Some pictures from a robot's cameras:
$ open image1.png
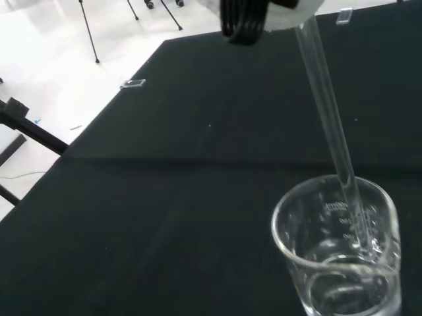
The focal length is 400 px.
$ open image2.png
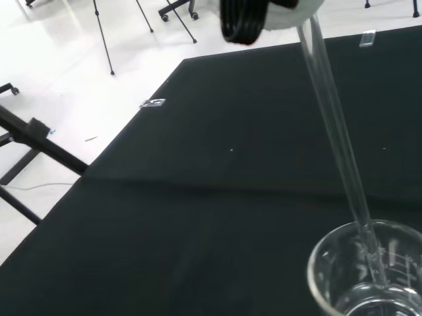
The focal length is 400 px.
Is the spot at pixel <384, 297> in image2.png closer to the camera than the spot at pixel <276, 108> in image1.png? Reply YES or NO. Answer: YES.
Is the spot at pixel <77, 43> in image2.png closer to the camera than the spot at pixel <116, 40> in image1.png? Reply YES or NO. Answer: NO.
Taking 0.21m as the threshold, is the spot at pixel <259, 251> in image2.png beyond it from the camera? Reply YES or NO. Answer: YES.
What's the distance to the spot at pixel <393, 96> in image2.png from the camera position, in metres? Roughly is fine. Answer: 0.5m.
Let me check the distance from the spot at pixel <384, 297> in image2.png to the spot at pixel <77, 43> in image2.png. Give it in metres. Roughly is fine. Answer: 4.0m.
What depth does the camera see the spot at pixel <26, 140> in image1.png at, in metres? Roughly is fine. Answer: 2.4m.
